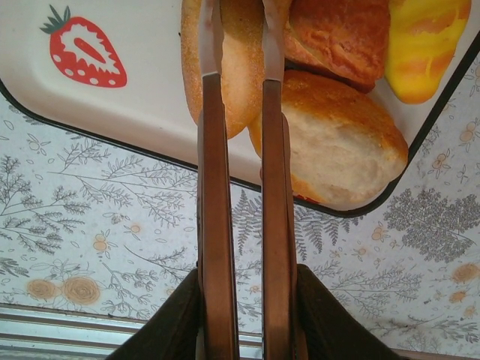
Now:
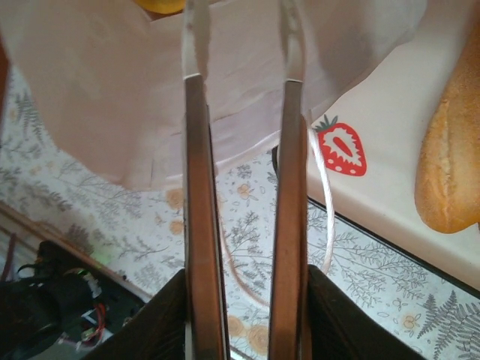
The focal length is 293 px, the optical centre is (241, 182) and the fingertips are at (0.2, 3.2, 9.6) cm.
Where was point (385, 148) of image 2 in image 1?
[141, 47]
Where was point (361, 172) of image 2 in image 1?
[122, 81]
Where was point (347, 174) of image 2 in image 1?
[106, 86]
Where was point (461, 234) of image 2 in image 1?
[239, 135]
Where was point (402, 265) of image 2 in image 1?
[193, 177]
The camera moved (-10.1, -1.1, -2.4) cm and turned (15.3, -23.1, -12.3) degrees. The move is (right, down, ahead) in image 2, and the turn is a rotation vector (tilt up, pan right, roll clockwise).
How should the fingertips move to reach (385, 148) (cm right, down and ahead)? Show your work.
Match in image 1: (141, 47)
Lens distortion: small
Corrected for the turn = (141, 47) rotated by (-15.3, 23.1, 12.3) degrees = (285, 133)
Parallax in x = 285 - 385 = -100 px
Pixels from centre = 285 - 241 = 44 px
Depth = (focal length * move right - pixels from centre * move ahead) / parallax = (293 * (-10.1) - 44 * (-2.4)) / (-100) = (-2959.3 - (-105.6)) / (-100) = -2853.7 / (-100) = 28.5 cm
Right of the camera = (x - centre x) * depth / focal length = (385 - 241) * 28.5 / 293 = 14.0 cm
Down from the camera = (y - centre y) * depth / focal length = (148 - 182) * 28.5 / 293 = -3.3 cm
From the fingertips = (right, down, depth) - fingertips = (14.0, -3.3, 28.5) - (0.2, 3.2, 9.6) = (13.8, -6.5, 18.9) cm
Between the fingers? no
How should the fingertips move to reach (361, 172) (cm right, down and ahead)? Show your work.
Match in image 1: (122, 81)
Lens distortion: small
Corrected for the turn = (122, 81) rotated by (-15.3, 23.1, 12.3) degrees = (262, 159)
Parallax in x = 262 - 361 = -99 px
Pixels from centre = 262 - 241 = 21 px
Depth = (focal length * move right - pixels from centre * move ahead) / parallax = (293 * (-10.1) - 21 * (-2.4)) / (-99) = (-2959.3 - (-50.4)) / (-99) = -2908.9 / (-99) = 29.4 cm
Right of the camera: about 12.2 cm
Down from the camera: about -1.1 cm
From the fingertips = (right, down, depth) - fingertips = (12.2, -1.1, 29.4) - (0.2, 3.2, 9.6) = (12.0, -4.3, 19.8) cm
Between the fingers? no
